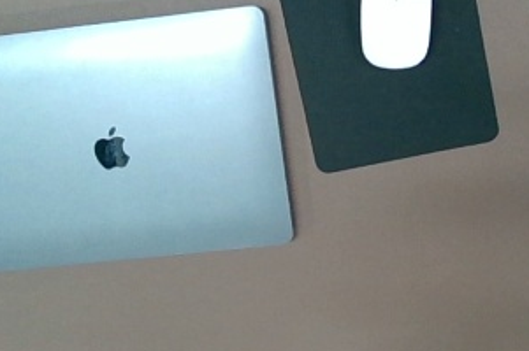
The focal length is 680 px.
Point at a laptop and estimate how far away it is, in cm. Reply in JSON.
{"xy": [111, 141], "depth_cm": 60.4}
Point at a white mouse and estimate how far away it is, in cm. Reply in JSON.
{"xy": [396, 9], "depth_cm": 56.0}
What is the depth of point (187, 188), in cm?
61.1
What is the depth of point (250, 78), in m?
0.591
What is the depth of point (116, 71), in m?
0.592
